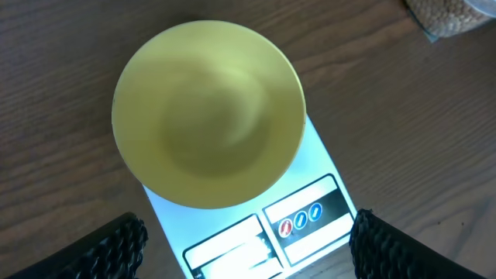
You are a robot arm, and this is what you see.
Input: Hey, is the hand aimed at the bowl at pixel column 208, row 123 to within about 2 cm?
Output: no
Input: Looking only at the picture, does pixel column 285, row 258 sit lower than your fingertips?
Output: yes
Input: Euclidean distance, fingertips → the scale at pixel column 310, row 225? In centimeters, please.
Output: around 13.3 cm
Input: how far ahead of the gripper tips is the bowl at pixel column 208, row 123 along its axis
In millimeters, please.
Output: around 110 mm
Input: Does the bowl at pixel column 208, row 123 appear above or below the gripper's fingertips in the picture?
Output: above
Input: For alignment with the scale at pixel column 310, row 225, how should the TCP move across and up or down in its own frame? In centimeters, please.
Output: 5.2 cm right, then 8.6 cm down
